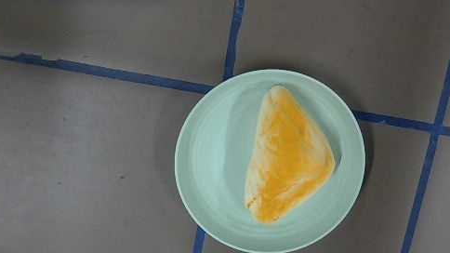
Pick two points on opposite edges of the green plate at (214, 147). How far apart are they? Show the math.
Physical size ≈ 20.0 cm
Edges: (175, 161), (364, 161)
Size in the image = 364 - 175 = 189 px
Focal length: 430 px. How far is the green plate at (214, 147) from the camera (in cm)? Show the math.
Depth = focal length · physical size / size in the image = 430 · 20.0 / 189 = 45.5 cm
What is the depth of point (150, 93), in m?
0.450
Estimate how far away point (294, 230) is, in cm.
47.2
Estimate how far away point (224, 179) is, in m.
0.462
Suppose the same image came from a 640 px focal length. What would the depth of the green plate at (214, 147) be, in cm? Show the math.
Depth = focal length · physical size / size in the image = 640 · 20.0 / 189 = 67.7 cm
